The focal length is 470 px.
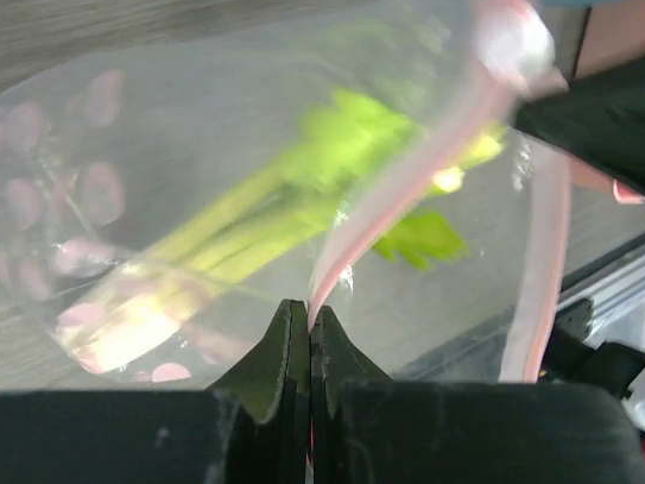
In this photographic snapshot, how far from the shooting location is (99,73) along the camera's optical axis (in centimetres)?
30.5

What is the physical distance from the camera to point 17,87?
28.7 cm

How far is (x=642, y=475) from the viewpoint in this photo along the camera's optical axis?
0.030 meters

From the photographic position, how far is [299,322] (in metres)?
0.120

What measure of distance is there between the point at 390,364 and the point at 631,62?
40.0 centimetres

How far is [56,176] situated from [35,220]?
3.3 cm

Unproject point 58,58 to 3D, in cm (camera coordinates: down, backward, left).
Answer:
(-11.6, -29.3, 16.7)

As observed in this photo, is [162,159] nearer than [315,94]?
Yes

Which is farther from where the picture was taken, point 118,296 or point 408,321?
point 408,321

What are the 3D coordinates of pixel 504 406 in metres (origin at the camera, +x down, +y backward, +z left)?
(0.012, -0.033, -0.013)

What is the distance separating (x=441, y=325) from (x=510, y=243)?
0.128 meters

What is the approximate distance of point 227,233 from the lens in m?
0.363

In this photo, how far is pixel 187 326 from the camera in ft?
1.205

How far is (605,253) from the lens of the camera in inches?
26.10

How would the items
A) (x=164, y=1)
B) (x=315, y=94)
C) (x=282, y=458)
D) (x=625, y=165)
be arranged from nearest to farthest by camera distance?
(x=282, y=458)
(x=625, y=165)
(x=164, y=1)
(x=315, y=94)

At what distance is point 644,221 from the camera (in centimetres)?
68.4

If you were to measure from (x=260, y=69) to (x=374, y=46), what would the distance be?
3.98 inches

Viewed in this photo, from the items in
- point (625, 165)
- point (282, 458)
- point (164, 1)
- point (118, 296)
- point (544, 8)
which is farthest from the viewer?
point (544, 8)

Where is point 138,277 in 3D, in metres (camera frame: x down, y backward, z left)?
(0.026, -0.342, 0.136)

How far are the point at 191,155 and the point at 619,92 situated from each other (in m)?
0.266

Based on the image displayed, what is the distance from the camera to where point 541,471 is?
3.0cm

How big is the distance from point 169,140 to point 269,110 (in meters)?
0.080

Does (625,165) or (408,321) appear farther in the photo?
(408,321)
